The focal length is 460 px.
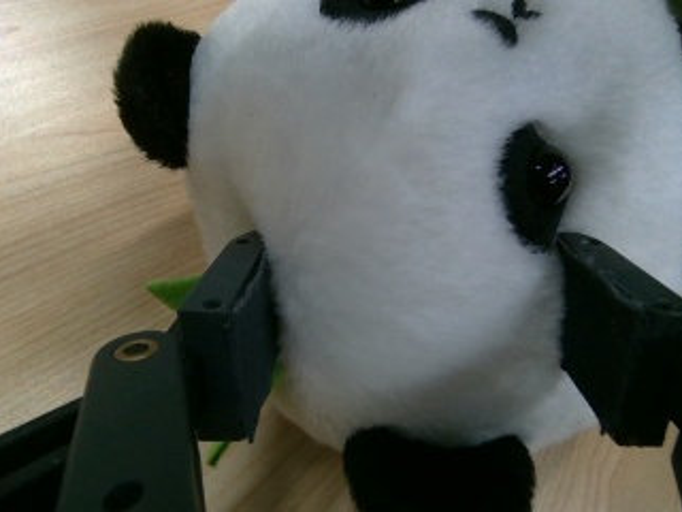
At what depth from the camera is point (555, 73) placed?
0.090m

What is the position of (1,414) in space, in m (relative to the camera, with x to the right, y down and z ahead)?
(-0.082, 0.039, 0.116)

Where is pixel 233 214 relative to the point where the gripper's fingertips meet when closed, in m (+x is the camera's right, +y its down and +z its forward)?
(-0.043, -0.018, 0.007)

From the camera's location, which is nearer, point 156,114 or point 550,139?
point 550,139

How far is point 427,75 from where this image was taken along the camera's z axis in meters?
0.087

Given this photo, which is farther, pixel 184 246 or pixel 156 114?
pixel 184 246

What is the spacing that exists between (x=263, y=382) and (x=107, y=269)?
8.2 centimetres

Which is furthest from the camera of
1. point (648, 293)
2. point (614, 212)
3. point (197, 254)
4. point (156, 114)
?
point (197, 254)

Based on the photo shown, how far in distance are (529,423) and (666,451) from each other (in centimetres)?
10.0

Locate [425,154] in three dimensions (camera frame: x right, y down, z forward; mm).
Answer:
(16, -19, 88)

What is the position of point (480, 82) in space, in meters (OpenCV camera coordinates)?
(0.027, -0.034, 0.088)

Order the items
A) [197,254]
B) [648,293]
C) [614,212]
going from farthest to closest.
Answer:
[197,254] > [614,212] > [648,293]

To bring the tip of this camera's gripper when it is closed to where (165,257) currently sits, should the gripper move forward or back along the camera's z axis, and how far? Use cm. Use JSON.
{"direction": "forward", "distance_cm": 3.7}

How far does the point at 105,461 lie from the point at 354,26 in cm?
8.4

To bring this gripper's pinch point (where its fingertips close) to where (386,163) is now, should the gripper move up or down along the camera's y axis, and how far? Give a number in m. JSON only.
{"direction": "up", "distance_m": 0.025}

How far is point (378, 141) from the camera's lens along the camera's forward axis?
90 millimetres

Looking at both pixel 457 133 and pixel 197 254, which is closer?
pixel 457 133

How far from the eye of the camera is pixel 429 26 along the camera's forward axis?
3.47 inches

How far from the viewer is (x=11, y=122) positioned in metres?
0.164

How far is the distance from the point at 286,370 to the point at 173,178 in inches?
3.90

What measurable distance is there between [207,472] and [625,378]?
100 mm

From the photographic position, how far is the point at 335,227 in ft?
0.312

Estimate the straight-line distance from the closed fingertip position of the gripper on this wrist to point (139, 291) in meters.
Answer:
0.081

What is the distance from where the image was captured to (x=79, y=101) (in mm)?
177

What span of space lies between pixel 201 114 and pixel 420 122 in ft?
0.190

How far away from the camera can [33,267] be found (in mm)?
137

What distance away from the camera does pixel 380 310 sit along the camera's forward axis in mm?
94
